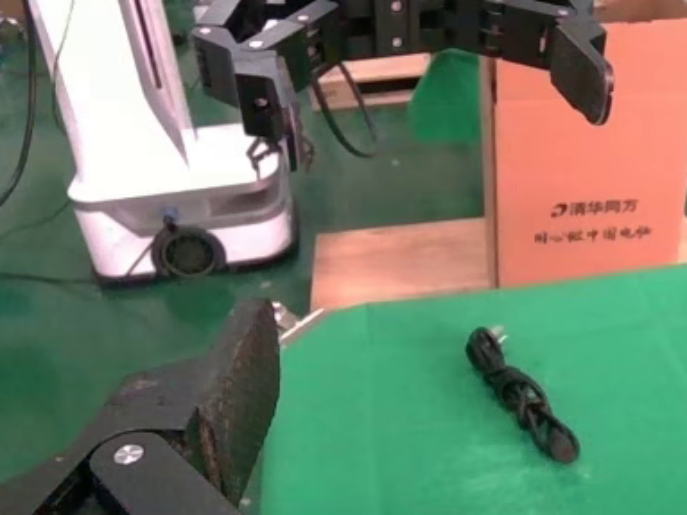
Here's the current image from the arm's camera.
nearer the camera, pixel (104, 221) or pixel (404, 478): pixel (404, 478)
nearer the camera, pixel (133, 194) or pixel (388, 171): pixel (133, 194)
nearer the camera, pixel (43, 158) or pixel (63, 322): pixel (63, 322)
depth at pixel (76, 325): 2.5m
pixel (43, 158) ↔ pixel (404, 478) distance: 3.2m
